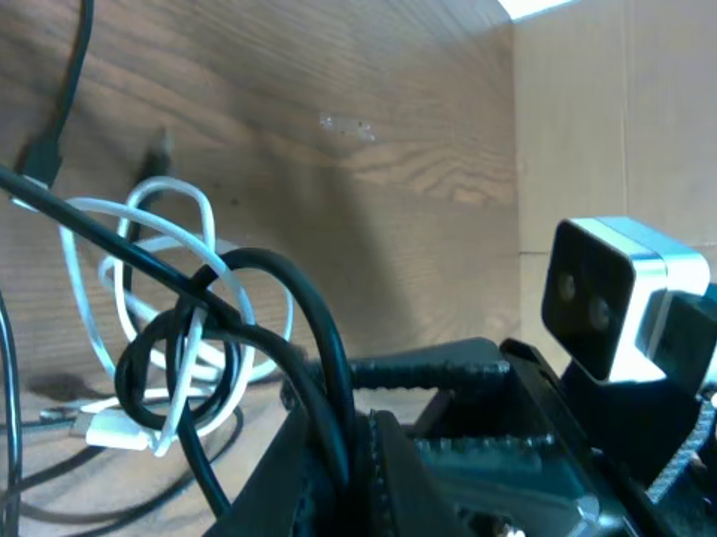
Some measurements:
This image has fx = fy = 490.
[request] Tell me the distance between pixel column 611, row 245 and pixel column 182, row 91.
Options: 10 inches | 16 inches
[reply] 10 inches
[request] i need the depth for pixel column 171, row 130
Options: 25 inches | 11 inches | 5 inches | 2 inches
[reply] 11 inches
[request] Can you tell me which is farther away, pixel column 637, row 124 or pixel column 502, row 427?
Options: pixel column 502, row 427 | pixel column 637, row 124
[reply] pixel column 637, row 124
[request] quick q: pixel column 563, row 212 under 60 inches from the cam?
Options: Yes | No
[reply] Yes
[request] Distance of pixel column 182, row 91 from the lens?
Options: 12 inches | 22 inches
[reply] 12 inches
[request] Depth order question: does pixel column 663, row 164 come after pixel column 611, row 245 going away from the camera?
Options: Yes | No
[reply] Yes
[request] If you measured straight from pixel column 502, row 427 to pixel column 171, row 130 with a ruler, what would you get?
Options: 26 inches | 16 inches | 10 inches
[reply] 10 inches
